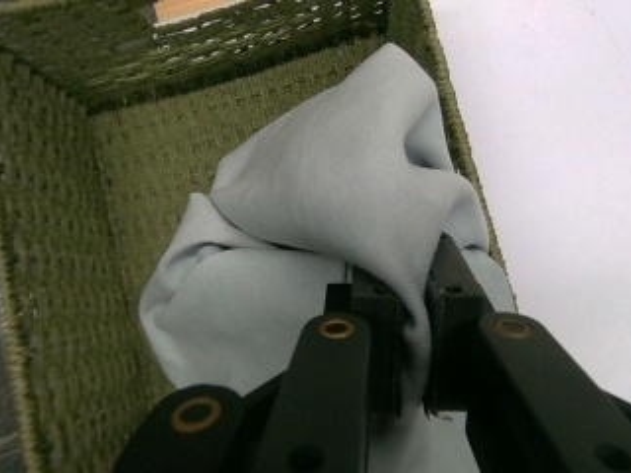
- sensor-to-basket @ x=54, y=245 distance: 27.6 cm.
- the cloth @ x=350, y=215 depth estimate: 9.3 cm.
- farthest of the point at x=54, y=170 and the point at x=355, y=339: The point at x=54, y=170.
